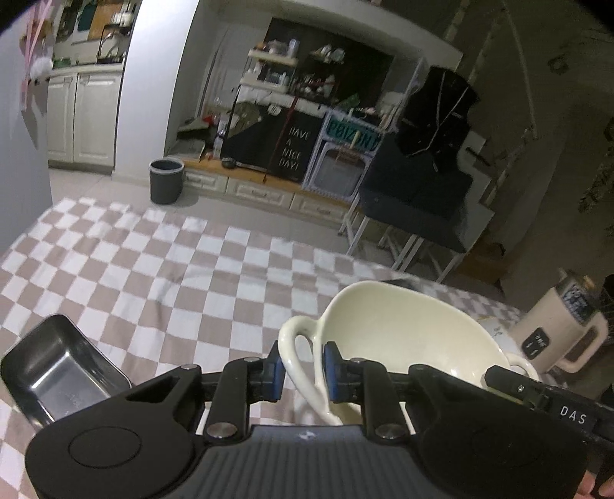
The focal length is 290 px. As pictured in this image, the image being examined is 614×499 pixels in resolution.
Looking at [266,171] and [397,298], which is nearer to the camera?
[397,298]

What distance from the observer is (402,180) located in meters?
1.758

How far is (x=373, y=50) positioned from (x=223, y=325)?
2.200 metres

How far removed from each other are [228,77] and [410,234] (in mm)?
1775

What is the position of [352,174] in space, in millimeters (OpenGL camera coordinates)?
(308, 705, -1816)

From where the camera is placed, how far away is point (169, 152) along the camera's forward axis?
1731 millimetres

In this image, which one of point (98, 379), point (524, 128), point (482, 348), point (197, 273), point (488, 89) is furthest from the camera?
point (524, 128)

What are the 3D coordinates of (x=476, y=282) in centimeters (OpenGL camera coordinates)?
(159.8, -2.9, -236.0)

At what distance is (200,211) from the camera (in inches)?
69.63

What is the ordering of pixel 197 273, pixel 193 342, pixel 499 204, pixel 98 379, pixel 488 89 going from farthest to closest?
1. pixel 499 204
2. pixel 488 89
3. pixel 197 273
4. pixel 193 342
5. pixel 98 379

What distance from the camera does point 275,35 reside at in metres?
1.478

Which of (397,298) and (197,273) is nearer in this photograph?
(397,298)

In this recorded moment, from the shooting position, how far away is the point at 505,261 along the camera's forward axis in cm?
246.8

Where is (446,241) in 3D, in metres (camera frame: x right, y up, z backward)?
(0.930, 0.252, -1.729)

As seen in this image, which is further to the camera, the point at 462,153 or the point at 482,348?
the point at 462,153

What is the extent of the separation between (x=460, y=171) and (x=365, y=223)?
871 millimetres

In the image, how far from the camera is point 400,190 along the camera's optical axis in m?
1.801

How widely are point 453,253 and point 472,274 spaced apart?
0.739m

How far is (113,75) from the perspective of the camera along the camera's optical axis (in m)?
1.226

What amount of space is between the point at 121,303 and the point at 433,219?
1.963 meters

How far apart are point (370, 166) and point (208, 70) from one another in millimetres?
1416

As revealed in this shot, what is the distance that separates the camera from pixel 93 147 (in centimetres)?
156.2

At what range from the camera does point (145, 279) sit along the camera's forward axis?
0.334 metres
